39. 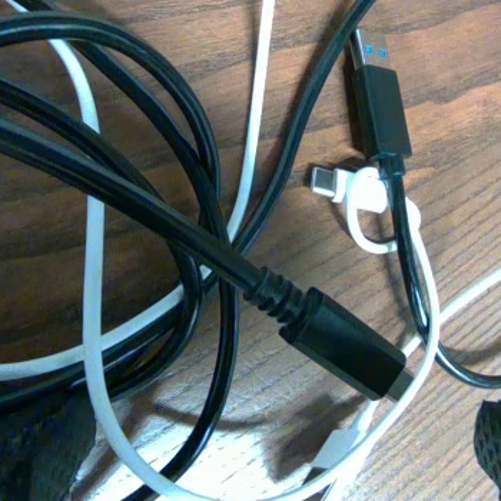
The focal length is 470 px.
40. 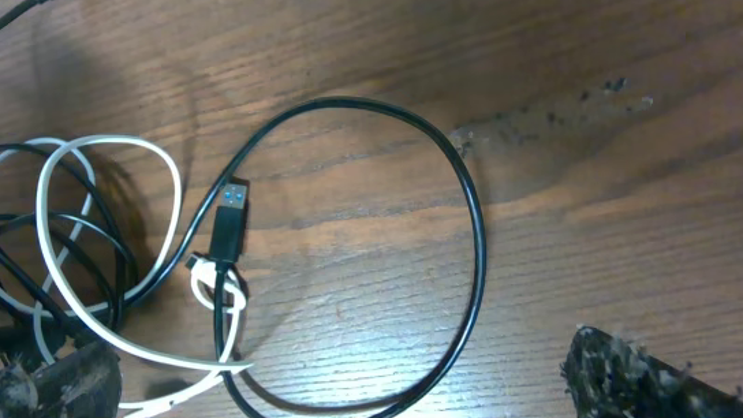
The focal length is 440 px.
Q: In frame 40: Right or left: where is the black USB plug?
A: Left
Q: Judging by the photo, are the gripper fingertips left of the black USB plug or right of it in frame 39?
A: Left
